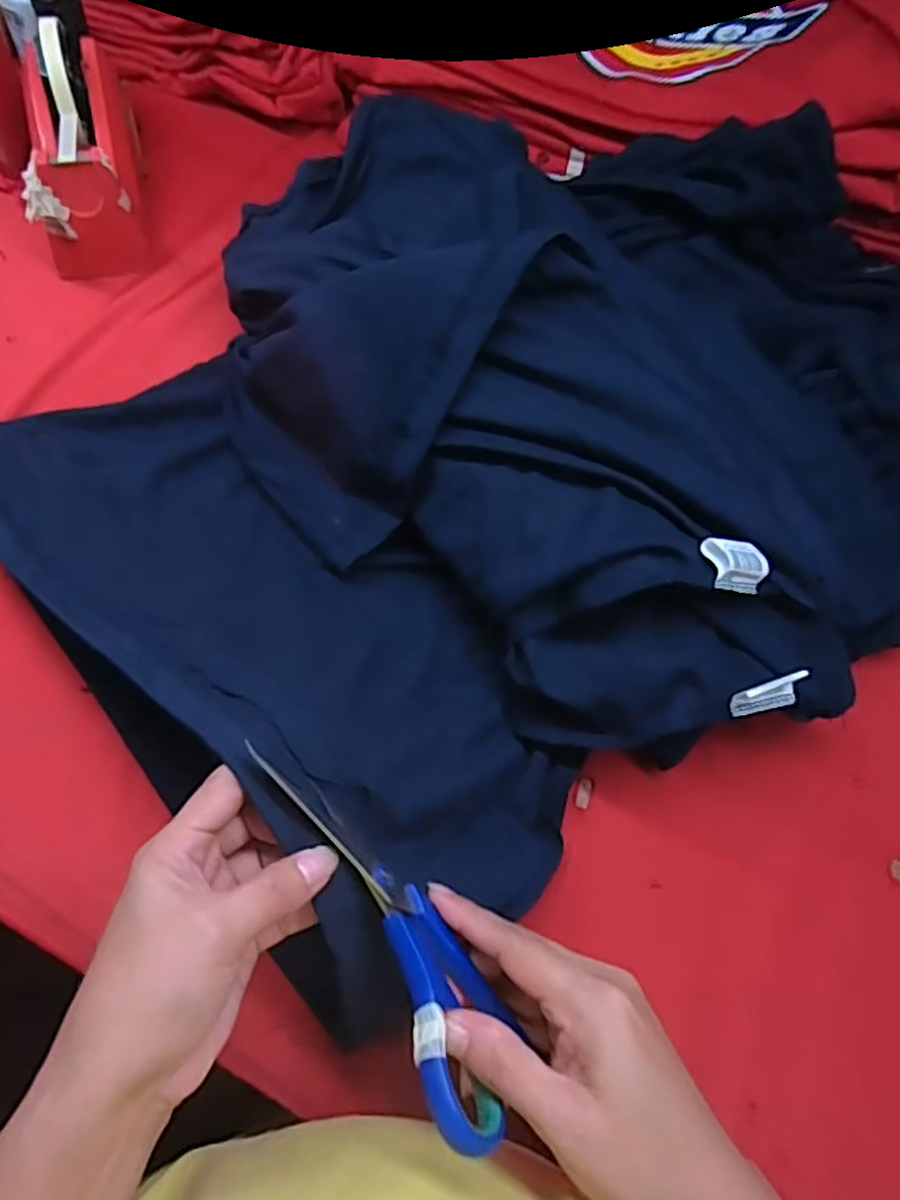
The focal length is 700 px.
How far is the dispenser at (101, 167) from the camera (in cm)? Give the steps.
Edges: (53, 17), (80, 281)
True size across the view ~ 21.5 cm
Size in the image = sqrt((80 - 53)**2 + (281 - 17)**2) = 265 px
Depth = focal length * true size / size in the image = 700 * 21.5 / 265 = 56.8 cm
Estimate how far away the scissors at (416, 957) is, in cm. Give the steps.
Edges: (253, 745), (459, 1153)
True size across the view ~ 18.3 cm
Size in the image = sqrt((459 - 253)**2 + (1153 - 745)**2) = 457 px
Depth = focal length * true size / size in the image = 700 * 18.3 / 457 = 28.0 cm
